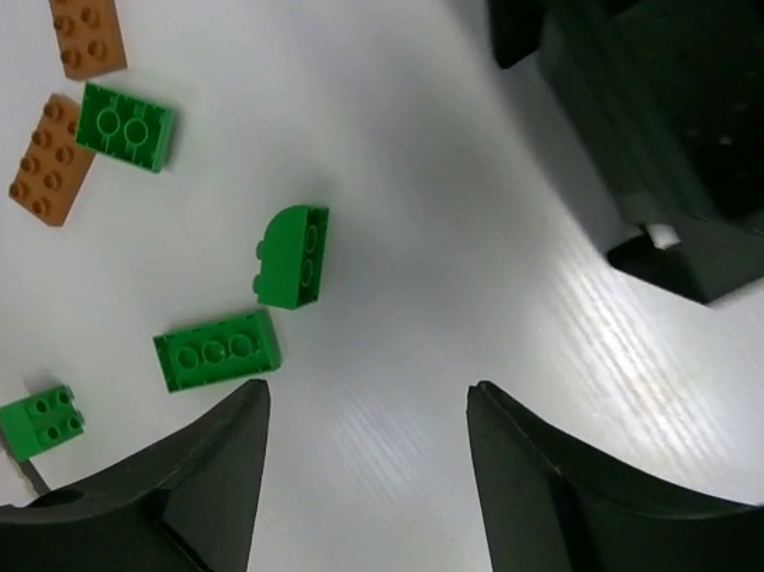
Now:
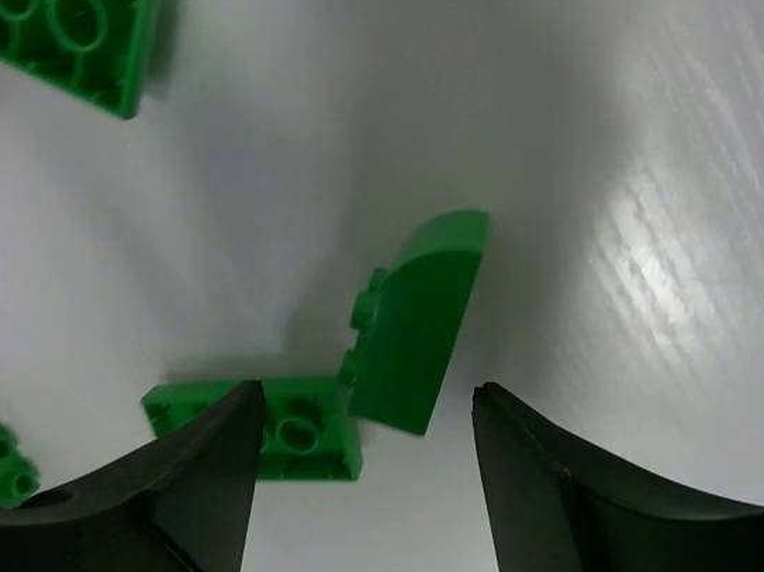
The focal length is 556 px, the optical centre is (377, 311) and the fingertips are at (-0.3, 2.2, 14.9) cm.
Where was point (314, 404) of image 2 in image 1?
[248, 325]
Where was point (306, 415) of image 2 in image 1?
[245, 332]
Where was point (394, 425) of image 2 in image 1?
[281, 306]
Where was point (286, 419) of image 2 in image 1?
[233, 336]
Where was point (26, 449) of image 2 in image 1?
[77, 403]
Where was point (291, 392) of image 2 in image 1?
[235, 318]
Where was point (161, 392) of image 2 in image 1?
[163, 333]
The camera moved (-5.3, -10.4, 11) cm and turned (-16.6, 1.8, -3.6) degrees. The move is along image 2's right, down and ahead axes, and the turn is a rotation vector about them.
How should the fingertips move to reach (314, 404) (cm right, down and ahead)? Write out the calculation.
Match in image 1: (248, 325)
Lens distortion: small
Corrected for the turn = (248, 325) rotated by (16.6, -1.8, 3.6) degrees = (229, 151)
Shift in y = 151 - 404 = -253 px
Pixels from centre = 151 - 311 = -160 px
Depth = (focal length * move down - pixels from centre * move ahead) / shift = (556 * (-10.4) - (-160) * 11) / (-253) = (-5782.4 - (-1760)) / (-253) = -4022.4 / (-253) = 15.9 cm
Right of the camera = (x - centre x) * depth / focal length = (314 - 377) * 15.9 / 556 = -1.8 cm
Down from the camera = (y - centre y) * depth / focal length = (404 - 311) * 15.9 / 556 = 2.7 cm
Offset = (right, down, depth) - fingertips = (-1.8, 2.7, 15.9) - (-0.3, 2.2, 14.9) = (-1.5, 0.5, 1.0) cm
Would closing now pinch that exact spot? maybe
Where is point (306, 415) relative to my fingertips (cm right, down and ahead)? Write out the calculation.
Match in image 1: (245, 332)
Lens distortion: small
Corrected for the turn = (245, 332) rotated by (16.6, -1.8, 3.6) degrees = (226, 158)
Shift in y = 158 - 415 = -257 px
Pixels from centre = 158 - 311 = -153 px
Depth = (focal length * move down - pixels from centre * move ahead) / shift = (556 * (-10.4) - (-153) * 11) / (-257) = (-5782.4 - (-1683)) / (-257) = -4099.4 / (-257) = 16.0 cm
Right of the camera = (x - centre x) * depth / focal length = (306 - 377) * 16.0 / 556 = -2.0 cm
Down from the camera = (y - centre y) * depth / focal length = (415 - 311) * 16.0 / 556 = 3.0 cm
Offset = (right, down, depth) - fingertips = (-2.0, 3.0, 16.0) - (-0.3, 2.2, 14.9) = (-1.7, 0.8, 1.1) cm
Would closing now pinch that exact spot? maybe
